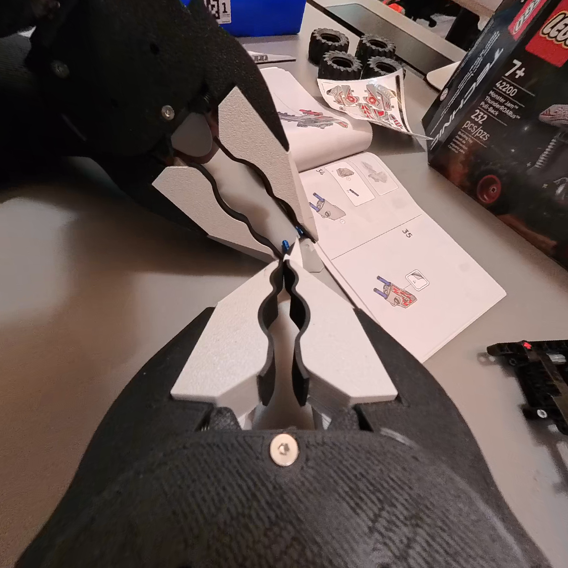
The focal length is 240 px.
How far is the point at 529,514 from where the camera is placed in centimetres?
13.7

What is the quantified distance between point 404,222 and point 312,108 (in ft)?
0.601

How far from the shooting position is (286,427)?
5.57 inches

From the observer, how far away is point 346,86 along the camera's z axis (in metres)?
0.300

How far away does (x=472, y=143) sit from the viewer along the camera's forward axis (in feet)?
0.764

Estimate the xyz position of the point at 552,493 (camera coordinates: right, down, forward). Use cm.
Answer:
(16.1, 12.6, 14.4)

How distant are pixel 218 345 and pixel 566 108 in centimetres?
29.6

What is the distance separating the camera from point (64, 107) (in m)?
0.109

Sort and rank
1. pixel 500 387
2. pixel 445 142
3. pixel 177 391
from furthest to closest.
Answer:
pixel 445 142 > pixel 500 387 > pixel 177 391

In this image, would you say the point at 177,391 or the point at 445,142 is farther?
the point at 445,142

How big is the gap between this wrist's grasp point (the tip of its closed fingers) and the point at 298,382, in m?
0.090

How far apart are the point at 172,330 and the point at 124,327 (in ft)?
0.098

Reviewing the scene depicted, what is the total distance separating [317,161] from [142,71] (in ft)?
0.534

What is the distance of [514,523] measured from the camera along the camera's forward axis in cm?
4.4

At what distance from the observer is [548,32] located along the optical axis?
16.9cm

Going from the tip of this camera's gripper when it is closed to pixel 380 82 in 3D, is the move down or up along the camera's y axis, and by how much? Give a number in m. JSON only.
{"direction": "up", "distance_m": 0.242}

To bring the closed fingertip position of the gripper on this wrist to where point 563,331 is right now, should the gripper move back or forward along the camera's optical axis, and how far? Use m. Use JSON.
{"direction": "forward", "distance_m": 0.043}

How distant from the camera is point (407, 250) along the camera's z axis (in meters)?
0.212

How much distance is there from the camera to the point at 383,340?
0.081 metres

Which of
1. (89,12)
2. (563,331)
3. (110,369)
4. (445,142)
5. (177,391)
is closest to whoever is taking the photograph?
(177,391)

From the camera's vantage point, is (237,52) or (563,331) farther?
(563,331)

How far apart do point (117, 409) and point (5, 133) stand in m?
0.232

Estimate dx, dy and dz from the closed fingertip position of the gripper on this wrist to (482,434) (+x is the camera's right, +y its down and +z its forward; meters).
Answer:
(0.127, 0.111, 0.001)

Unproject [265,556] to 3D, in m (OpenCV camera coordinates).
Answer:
(-0.003, 0.043, 0.037)

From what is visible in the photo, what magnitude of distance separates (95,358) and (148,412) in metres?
0.117

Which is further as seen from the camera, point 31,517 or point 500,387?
point 500,387

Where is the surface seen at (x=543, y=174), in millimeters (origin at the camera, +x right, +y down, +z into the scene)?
(223, -94, 205)
